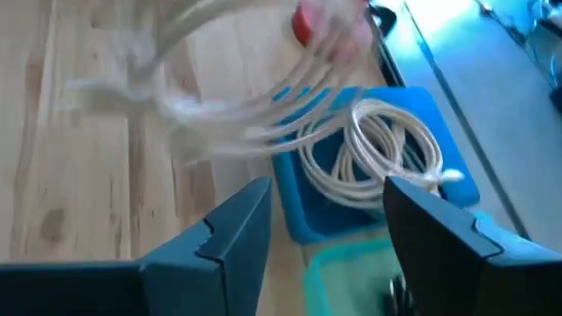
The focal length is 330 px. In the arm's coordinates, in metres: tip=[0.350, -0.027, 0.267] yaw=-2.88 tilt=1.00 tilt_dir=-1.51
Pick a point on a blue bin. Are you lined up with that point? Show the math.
Blue bin: pixel (321, 222)
Going straight down, the gripper lands at: (226, 303)
Offset right in the image ≈ 0.099 m
Offset up in the image ≈ 0.091 m
Image right, in the arm's axes = (cos(yaw), sin(yaw)) = (cos(-2.88), sin(-2.88)) = (-0.966, -0.259)
Image up, in the arm's axes = (-sin(yaw), cos(yaw)) = (0.259, -0.966)
Move = offset right * image right + offset up * image up = 0.099 * (-0.966, -0.259) + 0.091 * (0.259, -0.966) = (-0.072, -0.114) m
Target = tip + move = (0.350, -0.027) + (-0.072, -0.114) = (0.278, -0.141) m
Length of the move = sqrt((-0.072)^2 + (-0.114)^2) = 0.135 m
Lined up (within 0.02 m)? 0.135 >= 0.02, so no
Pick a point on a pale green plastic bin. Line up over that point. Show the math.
Pale green plastic bin: pixel (349, 274)
Going straight down, the gripper lands at: (226, 303)
Offset right in the image ≈ 0.140 m
Offset up in the image ≈ 0.039 m
Image right, in the arm's axes = (cos(yaw), sin(yaw)) = (cos(-2.88), sin(-2.88)) = (-0.966, -0.259)
Image up, in the arm's axes = (-sin(yaw), cos(yaw)) = (0.259, -0.966)
Move = offset right * image right + offset up * image up = 0.140 * (-0.966, -0.259) + 0.039 * (0.259, -0.966) = (-0.125, -0.074) m
Target = tip + move = (0.350, -0.027) + (-0.125, -0.074) = (0.225, -0.101) m
Length of the move = sqrt((-0.125)^2 + (-0.074)^2) = 0.145 m
Lined up to begin with (within 0.02 m)? 0.145 >= 0.02, so no
